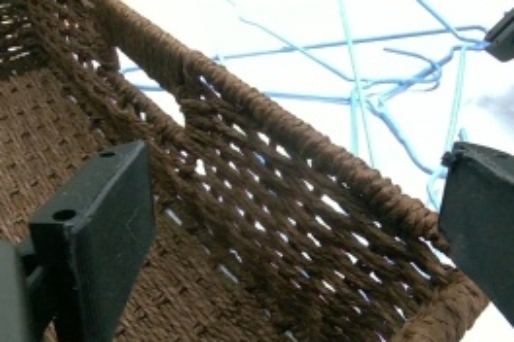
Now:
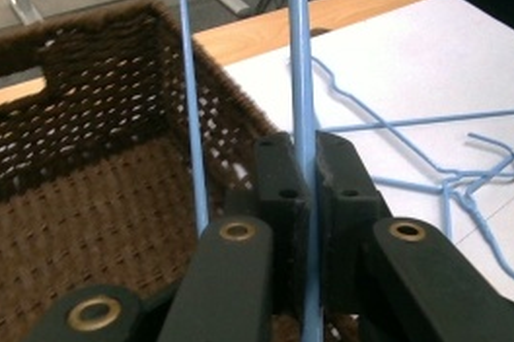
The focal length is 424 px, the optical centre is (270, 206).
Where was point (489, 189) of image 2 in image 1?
[406, 96]
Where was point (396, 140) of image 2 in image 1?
[306, 60]
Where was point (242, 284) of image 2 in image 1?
on the gripper
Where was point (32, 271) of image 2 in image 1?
out of view
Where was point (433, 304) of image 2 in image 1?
on the gripper
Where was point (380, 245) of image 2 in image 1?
on the gripper
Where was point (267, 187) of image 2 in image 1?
on the gripper
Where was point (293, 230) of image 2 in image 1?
on the gripper
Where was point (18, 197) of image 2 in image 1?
out of view
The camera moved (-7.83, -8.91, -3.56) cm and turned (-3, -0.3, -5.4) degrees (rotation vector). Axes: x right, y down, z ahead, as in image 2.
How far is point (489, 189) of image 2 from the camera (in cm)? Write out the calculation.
Same point in image 1: (406, 96)
Lens distortion: small
With the camera's turn undone = (406, 96) rotated by (3, 0.3, 5.4) degrees = (421, 85)
Disparity in y = 85 - 189 = -104 px
Pixels from centre = 85 - 206 = -121 px
Depth = (focal length * move down - pixels from centre * move ahead) / disparity = (424 * (-8.91) - (-121) * (-3.56)) / (-104) = (-3777.84 - 430.76) / (-104) = -4208.6 / (-104) = 40.5 cm
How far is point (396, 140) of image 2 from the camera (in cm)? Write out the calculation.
Same point in image 1: (306, 60)
Lens distortion: small
With the camera's turn undone = (306, 60) rotated by (3, 0.3, 5.4) degrees = (324, 39)
Disparity in y = 39 - 140 = -101 px
Pixels from centre = 39 - 206 = -167 px
Depth = (focal length * move down - pixels from centre * move ahead) / disparity = (424 * (-8.91) - (-167) * (-3.56)) / (-101) = (-3777.84 - 594.52) / (-101) = -4372.36 / (-101) = 43.3 cm
